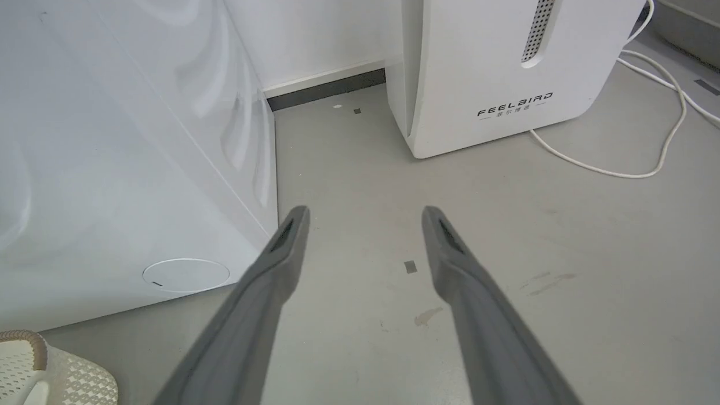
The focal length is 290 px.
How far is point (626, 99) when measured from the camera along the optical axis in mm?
611

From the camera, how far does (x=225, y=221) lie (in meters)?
0.34

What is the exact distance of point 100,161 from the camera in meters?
0.24

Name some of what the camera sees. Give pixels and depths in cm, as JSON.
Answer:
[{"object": "washing machine", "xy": [106, 137], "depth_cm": 22.5}]

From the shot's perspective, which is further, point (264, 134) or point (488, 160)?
point (264, 134)

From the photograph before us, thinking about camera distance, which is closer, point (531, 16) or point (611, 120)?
point (531, 16)

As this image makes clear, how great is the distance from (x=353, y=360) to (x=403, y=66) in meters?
0.46

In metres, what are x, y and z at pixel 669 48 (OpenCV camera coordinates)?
(0.827, -0.411, 0.701)

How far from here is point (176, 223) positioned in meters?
0.32

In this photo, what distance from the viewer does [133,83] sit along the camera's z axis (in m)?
0.23

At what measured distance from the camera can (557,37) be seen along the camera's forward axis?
1.355 ft

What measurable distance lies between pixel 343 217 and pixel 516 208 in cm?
31.3

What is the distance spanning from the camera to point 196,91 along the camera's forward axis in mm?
342

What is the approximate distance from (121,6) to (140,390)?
501 millimetres

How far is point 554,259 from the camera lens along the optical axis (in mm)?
436

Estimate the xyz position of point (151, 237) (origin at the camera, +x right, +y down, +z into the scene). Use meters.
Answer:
(-0.245, 0.041, 0.330)

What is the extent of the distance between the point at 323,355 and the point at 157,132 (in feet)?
1.14

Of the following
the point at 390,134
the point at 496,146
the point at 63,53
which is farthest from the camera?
the point at 390,134
